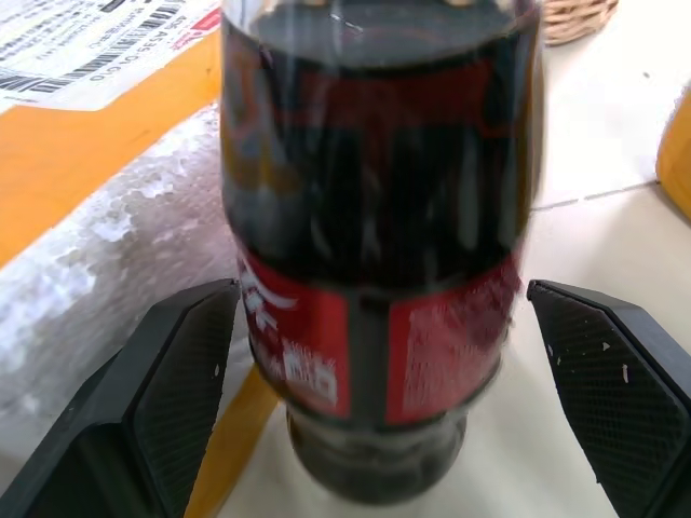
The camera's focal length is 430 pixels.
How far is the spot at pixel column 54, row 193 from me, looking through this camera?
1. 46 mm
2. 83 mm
2
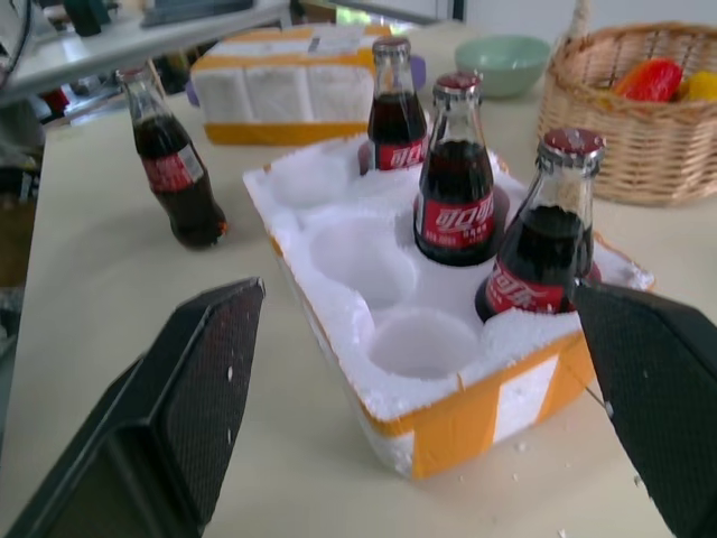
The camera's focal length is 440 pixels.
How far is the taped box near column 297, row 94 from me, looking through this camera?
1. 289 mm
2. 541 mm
2
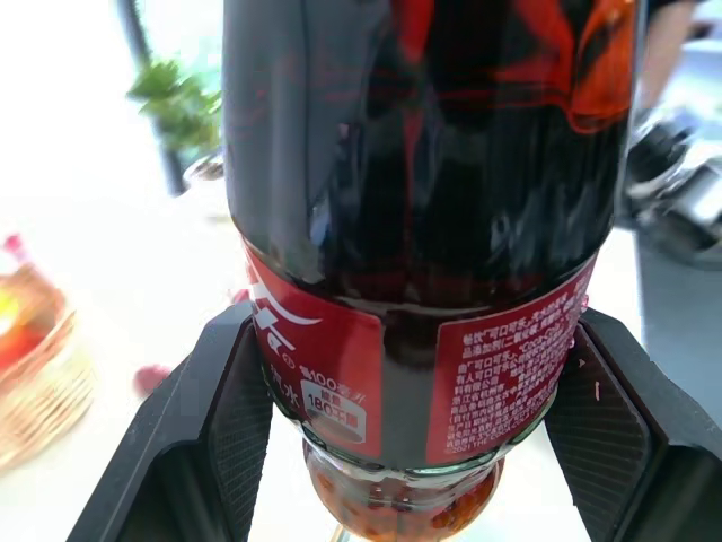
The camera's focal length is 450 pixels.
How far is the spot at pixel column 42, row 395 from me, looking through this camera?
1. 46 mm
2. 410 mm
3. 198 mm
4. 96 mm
2
